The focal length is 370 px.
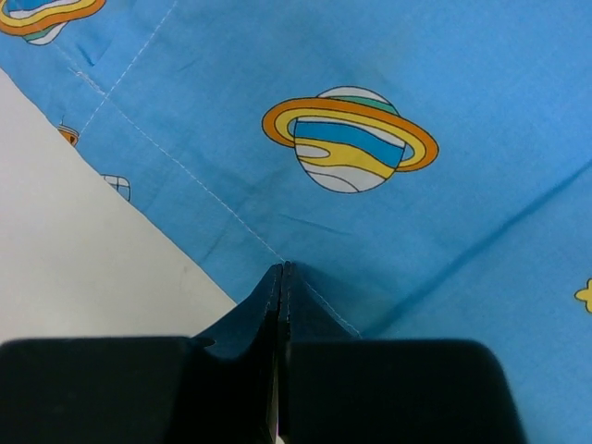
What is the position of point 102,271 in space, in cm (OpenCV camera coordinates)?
(-9.4, 2.3, 17.5)

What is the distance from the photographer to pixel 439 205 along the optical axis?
0.131m

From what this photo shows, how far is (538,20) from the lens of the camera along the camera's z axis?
112 mm

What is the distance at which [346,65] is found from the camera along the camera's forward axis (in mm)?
128

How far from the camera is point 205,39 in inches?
5.42

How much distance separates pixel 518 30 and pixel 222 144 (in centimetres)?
10.8

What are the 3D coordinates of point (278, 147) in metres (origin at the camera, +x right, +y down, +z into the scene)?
(-0.007, -0.030, 0.141)

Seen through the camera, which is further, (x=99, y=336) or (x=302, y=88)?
(x=99, y=336)

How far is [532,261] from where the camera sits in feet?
0.412

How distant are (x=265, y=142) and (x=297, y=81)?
25mm

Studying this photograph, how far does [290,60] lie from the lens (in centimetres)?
13.2

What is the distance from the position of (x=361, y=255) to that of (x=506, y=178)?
0.057 m

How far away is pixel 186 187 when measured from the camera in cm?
15.3

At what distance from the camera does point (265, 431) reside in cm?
7.2

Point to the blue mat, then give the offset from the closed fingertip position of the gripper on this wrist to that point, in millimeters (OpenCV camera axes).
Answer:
(416, 232), offset (49, -16, -14)

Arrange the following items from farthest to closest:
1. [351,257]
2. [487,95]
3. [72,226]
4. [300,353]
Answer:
[72,226]
[351,257]
[487,95]
[300,353]

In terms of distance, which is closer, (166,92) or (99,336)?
(166,92)
